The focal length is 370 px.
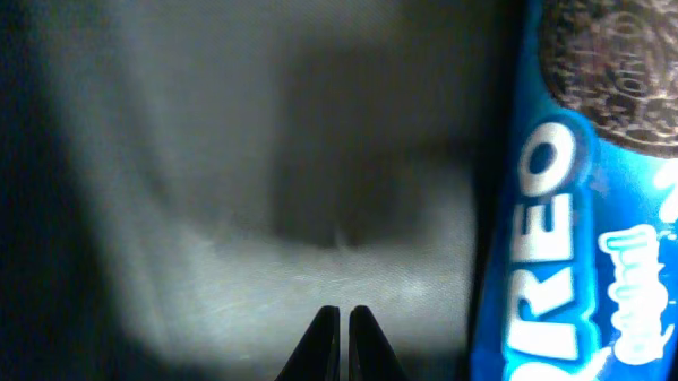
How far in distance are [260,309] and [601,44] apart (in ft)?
0.382

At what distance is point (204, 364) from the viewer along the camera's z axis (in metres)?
0.126

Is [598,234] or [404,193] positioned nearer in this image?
[598,234]

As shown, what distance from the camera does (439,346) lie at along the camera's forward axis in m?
0.127

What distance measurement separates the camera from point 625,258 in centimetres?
7.5

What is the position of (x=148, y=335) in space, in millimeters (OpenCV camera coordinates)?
(-63, 48, 120)

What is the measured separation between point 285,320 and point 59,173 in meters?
0.083

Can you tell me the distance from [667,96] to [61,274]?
0.162 metres

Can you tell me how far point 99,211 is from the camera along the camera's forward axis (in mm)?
111

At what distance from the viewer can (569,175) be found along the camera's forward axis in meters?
0.078

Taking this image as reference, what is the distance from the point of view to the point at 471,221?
119 millimetres

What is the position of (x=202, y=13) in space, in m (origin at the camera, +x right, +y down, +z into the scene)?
(-0.039, -0.051, 0.105)

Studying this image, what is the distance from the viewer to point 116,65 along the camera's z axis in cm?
10.6

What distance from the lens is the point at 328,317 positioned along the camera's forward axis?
84 millimetres

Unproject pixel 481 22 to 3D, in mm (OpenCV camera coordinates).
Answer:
(42, -49, 107)

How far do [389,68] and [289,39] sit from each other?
3.1 centimetres

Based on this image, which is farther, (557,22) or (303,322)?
(303,322)

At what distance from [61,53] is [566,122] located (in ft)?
0.431

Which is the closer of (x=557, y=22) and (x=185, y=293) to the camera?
(x=557, y=22)

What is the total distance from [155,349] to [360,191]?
8.6cm

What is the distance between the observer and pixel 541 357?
85mm
